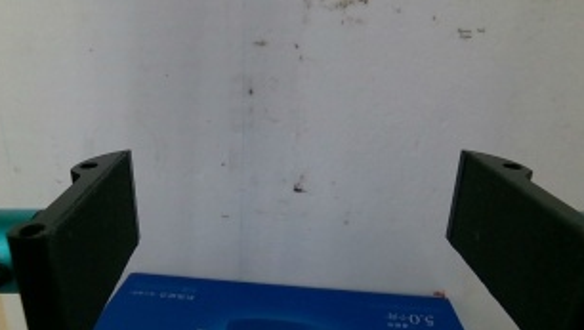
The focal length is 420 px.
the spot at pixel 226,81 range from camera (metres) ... 0.28
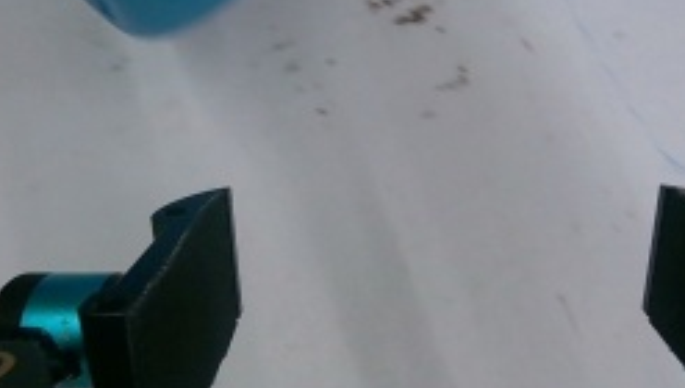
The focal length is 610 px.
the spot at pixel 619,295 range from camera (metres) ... 0.22
